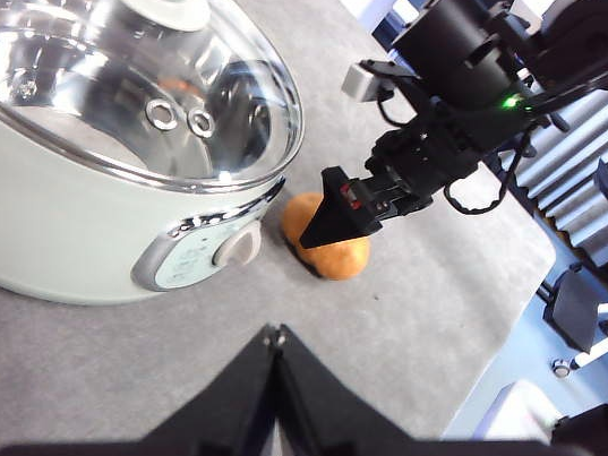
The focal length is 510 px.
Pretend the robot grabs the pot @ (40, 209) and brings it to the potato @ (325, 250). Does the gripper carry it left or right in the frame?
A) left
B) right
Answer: B)
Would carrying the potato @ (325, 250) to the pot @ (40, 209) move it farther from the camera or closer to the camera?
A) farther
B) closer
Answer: B)
